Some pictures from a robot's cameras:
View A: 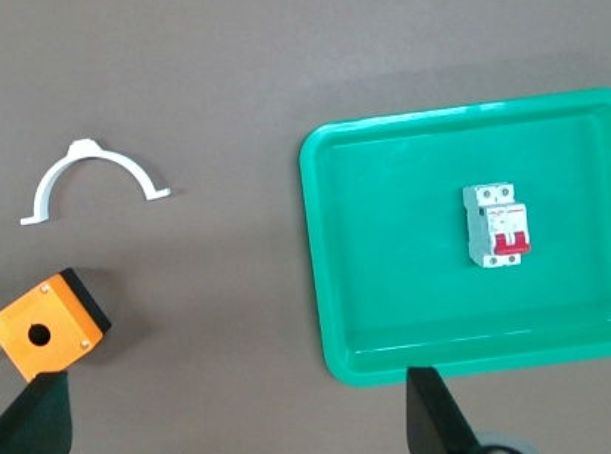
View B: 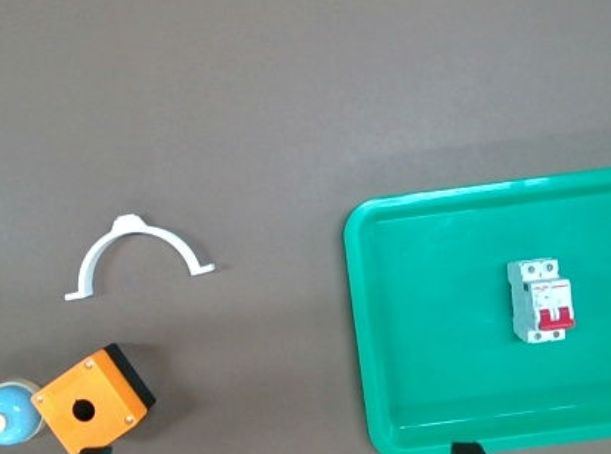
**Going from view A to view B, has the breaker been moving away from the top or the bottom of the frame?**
The top

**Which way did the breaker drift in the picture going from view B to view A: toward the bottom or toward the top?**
Toward the top

